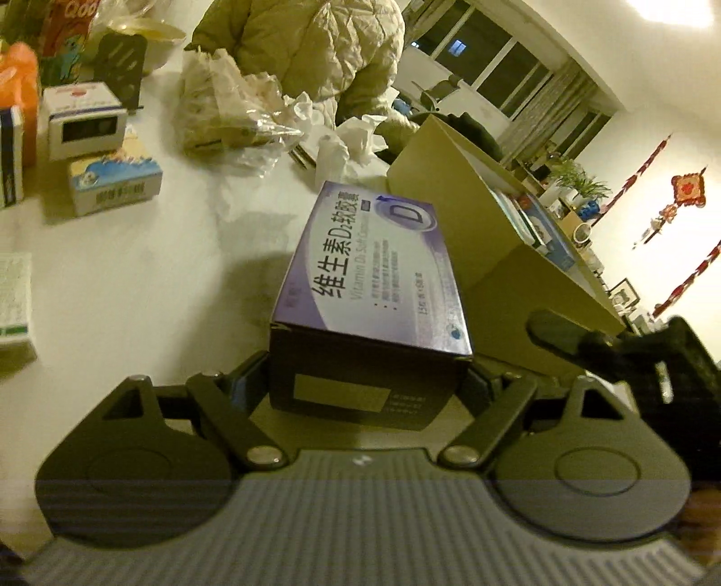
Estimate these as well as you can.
How far does the camera sit from the crumpled plastic bag at (225, 112)?
a: 17.1 in
b: 10.1 in
Answer: b
Say which is nearer to the lens: the open olive cardboard box at (495, 270) or point (209, 102).
a: point (209, 102)
b: the open olive cardboard box at (495, 270)
Answer: b
Is point (407, 67) more distant from the camera than 100 in?
a: No
b: Yes
Answer: b
Let me know the depth of point (289, 98).
a: 16.2 in
b: 8.7 in
Answer: a
Camera-to-point (372, 435) range?
a: 7.2 in
b: 4.0 in
c: 1.2 in
d: 2.2 in
Answer: a
For this photo, is point (111, 152) or point (407, 395) closer to the camera?
a: point (111, 152)
b: point (407, 395)
Answer: b
